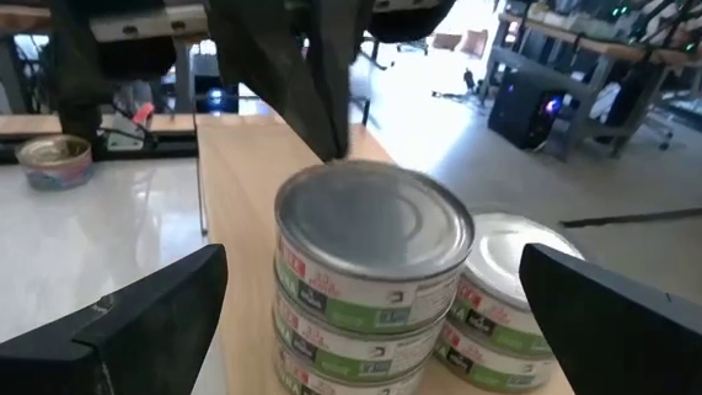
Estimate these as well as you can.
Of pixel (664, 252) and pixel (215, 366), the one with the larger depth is pixel (664, 252).
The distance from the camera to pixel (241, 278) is 256mm.
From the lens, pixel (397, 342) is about 159mm away.
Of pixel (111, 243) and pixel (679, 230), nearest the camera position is pixel (111, 243).
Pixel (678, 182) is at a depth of 2942mm.
